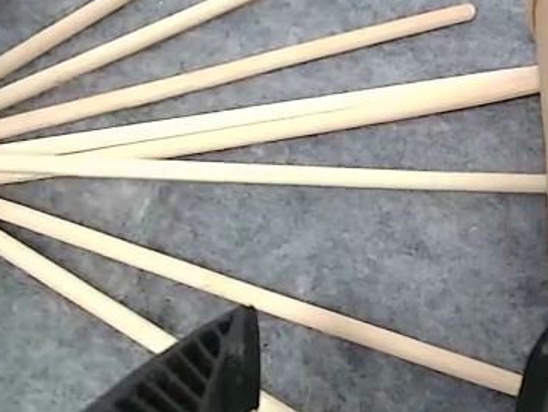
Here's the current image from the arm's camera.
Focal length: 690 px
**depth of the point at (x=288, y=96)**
20.6 centimetres

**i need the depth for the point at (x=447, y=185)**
18.9 centimetres

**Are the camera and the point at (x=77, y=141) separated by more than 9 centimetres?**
yes

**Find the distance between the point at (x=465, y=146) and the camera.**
19.7 centimetres

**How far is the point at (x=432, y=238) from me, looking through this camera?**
18.5 centimetres

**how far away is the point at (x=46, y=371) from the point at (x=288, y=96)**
10.2 centimetres

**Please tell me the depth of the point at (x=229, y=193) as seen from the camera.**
19.2 centimetres

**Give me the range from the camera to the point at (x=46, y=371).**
17.3 centimetres

